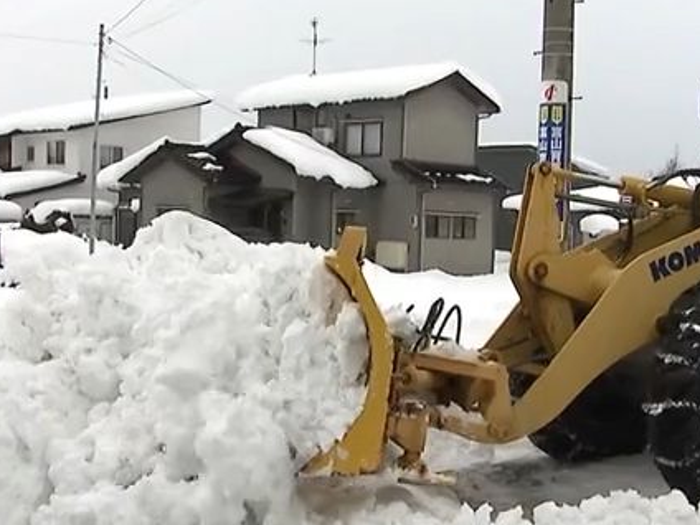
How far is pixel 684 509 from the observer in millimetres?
4667

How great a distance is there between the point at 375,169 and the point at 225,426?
23.4m

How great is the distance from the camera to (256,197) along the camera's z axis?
92.8ft

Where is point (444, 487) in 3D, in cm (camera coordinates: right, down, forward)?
(45, 106, 527)

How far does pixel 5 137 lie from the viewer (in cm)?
3993

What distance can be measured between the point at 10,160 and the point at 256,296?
36.8 m

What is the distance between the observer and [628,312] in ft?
18.0

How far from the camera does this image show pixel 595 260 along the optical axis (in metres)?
5.98

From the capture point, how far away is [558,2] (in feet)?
28.7

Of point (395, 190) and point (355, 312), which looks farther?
point (395, 190)

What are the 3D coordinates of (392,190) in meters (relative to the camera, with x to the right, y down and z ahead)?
(1.02, -1.71, 27.22)

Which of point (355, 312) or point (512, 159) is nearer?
point (355, 312)

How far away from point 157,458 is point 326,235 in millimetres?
23307

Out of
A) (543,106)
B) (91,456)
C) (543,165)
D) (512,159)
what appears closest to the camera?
(91,456)

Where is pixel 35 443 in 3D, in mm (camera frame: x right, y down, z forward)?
(-1282, 742, 4698)

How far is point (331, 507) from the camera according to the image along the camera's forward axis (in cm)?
475

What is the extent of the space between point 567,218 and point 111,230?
1087 inches

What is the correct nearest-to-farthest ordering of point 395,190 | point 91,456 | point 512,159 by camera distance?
point 91,456, point 395,190, point 512,159

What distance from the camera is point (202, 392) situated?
4.58 meters

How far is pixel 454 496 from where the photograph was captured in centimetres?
532

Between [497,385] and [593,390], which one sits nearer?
[497,385]

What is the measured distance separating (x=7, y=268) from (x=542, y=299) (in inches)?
120

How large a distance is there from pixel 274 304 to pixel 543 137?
4.49 metres
